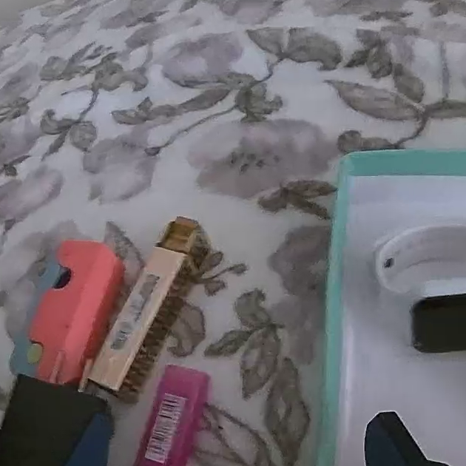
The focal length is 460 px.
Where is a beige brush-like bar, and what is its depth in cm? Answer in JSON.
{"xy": [151, 320], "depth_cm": 18.0}
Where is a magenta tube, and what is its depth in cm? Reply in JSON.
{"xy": [162, 458], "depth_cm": 16.0}
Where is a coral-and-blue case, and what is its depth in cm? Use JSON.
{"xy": [73, 316], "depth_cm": 18.8}
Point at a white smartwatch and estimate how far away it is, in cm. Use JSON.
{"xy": [454, 291], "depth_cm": 13.4}
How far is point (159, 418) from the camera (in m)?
0.167
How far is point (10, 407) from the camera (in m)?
0.154
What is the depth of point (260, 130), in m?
0.239
